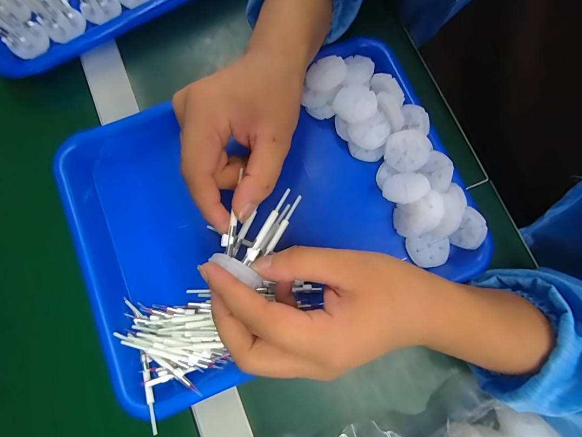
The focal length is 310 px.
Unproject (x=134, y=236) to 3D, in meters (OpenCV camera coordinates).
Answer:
(-0.148, 0.017, 0.289)

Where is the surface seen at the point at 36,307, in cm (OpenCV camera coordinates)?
(-56.0, 19.6, 67.2)

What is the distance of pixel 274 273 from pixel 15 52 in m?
0.35

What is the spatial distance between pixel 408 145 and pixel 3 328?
83.1 centimetres

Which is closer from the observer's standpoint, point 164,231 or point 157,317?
point 157,317

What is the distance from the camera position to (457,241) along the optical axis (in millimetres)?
275

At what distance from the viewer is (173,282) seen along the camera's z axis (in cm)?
27.7

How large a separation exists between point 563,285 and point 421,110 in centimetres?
17.4

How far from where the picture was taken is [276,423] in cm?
26.6

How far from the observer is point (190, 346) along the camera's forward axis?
245 millimetres

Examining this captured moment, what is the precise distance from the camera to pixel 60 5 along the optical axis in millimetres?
300

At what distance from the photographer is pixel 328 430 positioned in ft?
0.85

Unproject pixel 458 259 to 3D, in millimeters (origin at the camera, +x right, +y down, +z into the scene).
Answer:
(150, 37, 273)

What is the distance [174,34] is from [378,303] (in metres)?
0.35

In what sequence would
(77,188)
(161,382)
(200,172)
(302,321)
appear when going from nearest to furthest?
1. (302,321)
2. (200,172)
3. (161,382)
4. (77,188)

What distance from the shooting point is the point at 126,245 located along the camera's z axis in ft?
0.94

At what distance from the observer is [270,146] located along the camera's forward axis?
0.21 metres

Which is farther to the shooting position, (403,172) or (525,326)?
(403,172)

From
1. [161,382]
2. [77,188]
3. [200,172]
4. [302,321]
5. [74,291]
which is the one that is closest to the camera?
[302,321]

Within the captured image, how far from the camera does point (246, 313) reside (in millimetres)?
170

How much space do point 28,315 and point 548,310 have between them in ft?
2.90

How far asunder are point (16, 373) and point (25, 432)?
0.366ft

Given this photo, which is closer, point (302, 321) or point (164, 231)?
point (302, 321)
